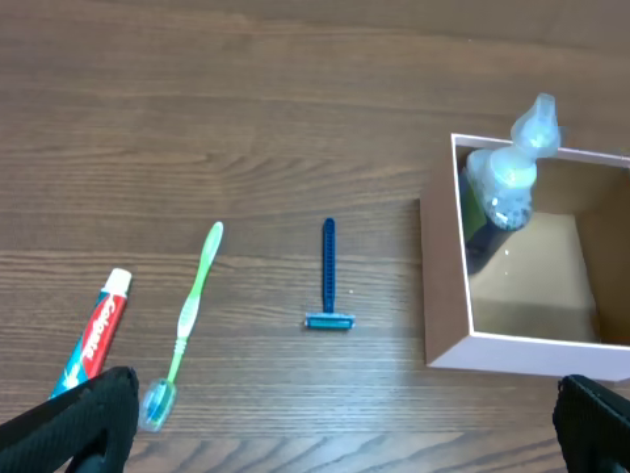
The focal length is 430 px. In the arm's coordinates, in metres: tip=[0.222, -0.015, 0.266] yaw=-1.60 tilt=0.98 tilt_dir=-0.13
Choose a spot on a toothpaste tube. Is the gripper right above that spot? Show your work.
Toothpaste tube: at (93, 338)
Where the gripper would land: (294, 453)
Error right in the picture ≈ -0.165 m
Error up in the picture ≈ 0.078 m
Picture right, in the arm's axes = (cos(yaw), sin(yaw)) = (cos(-1.60), sin(-1.60)) = (-0.029, -1.000)
Picture up, in the arm's axes = (-sin(yaw), cos(yaw)) = (1.000, -0.029)
Move = error right × picture right + error up × picture up = -0.165 × (-0.029, -1.000) + 0.078 × (1.000, -0.029) = (0.083, 0.163) m
Target = tip + move = (0.222, -0.015) + (0.083, 0.163) = (0.305, 0.148) m
Distance to move = √(0.083² + 0.163²) = 0.183 m
Lined up (within 0.02 m)? 0.183 ≥ 0.02, so no
